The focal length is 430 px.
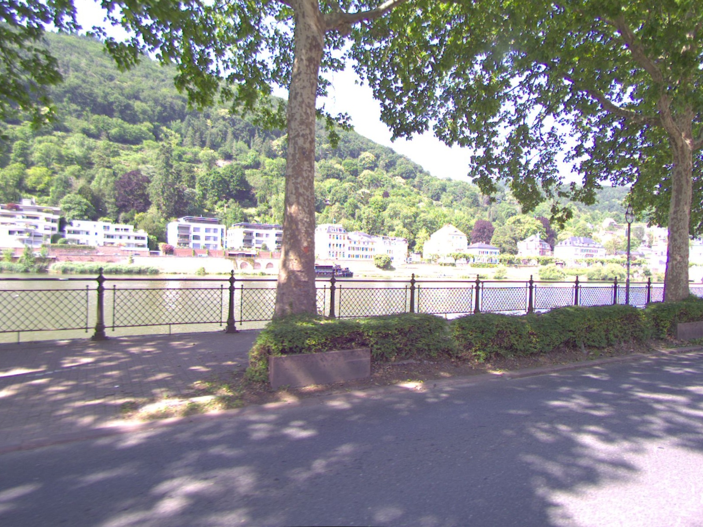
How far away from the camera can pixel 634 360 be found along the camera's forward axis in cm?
829

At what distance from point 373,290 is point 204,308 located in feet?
14.1

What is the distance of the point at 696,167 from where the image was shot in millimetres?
18685

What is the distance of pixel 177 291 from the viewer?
28.5 feet

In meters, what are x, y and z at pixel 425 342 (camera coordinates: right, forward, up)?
(1.19, 6.99, -1.23)

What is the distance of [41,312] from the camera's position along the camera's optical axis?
7.57 m

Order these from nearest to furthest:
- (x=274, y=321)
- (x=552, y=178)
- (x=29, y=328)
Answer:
(x=274, y=321)
(x=29, y=328)
(x=552, y=178)

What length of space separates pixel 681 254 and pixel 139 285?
14288 mm

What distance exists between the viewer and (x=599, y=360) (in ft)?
27.0

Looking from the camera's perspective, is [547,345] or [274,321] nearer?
[274,321]

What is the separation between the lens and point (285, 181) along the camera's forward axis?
653 cm

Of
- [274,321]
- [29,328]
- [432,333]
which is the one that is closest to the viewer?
[274,321]

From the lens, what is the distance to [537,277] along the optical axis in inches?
580

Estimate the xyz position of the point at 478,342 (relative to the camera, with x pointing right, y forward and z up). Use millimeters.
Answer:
(2175, 7509, -1307)

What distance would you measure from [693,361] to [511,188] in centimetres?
1090

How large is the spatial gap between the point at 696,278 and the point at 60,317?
25295mm

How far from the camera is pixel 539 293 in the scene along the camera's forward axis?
585 inches

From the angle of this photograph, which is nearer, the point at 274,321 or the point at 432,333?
the point at 274,321

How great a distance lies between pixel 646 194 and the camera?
880 inches

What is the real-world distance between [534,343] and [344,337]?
415 cm

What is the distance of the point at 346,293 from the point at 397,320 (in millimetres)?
4175

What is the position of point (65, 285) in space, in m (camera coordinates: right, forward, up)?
(-5.15, 7.60, -0.38)

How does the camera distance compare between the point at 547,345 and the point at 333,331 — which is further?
the point at 547,345
